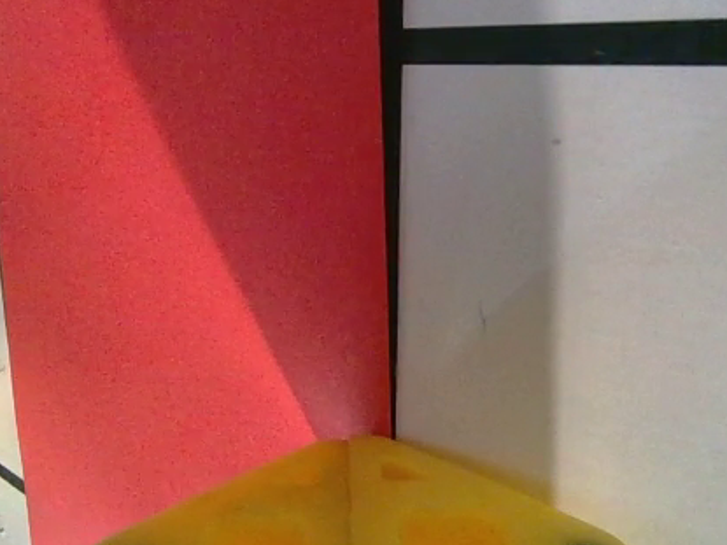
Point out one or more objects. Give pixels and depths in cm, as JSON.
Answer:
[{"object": "red sheet", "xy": [160, 144], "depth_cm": 10.5}]

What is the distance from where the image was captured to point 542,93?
0.228 feet

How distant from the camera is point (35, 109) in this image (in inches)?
4.90

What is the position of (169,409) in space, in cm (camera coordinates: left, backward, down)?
(3.4, -12.0, 2.3)

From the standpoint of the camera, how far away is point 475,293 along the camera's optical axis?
8.0cm

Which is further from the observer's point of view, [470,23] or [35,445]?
[35,445]

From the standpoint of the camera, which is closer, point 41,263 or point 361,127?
point 361,127

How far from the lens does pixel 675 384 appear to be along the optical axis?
69 mm

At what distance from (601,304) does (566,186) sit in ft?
0.041

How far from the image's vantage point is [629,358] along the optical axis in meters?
0.071

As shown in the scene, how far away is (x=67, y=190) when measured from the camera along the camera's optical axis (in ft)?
0.405

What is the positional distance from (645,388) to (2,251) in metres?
0.128

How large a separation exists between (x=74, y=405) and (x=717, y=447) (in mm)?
117

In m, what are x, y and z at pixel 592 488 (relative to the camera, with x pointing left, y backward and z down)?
(-0.025, -0.077, 0.023)

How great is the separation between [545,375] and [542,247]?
0.047ft

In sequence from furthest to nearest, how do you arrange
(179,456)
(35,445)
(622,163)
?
1. (35,445)
2. (179,456)
3. (622,163)

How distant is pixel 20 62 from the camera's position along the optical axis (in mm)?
124

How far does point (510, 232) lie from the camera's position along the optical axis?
7.5cm
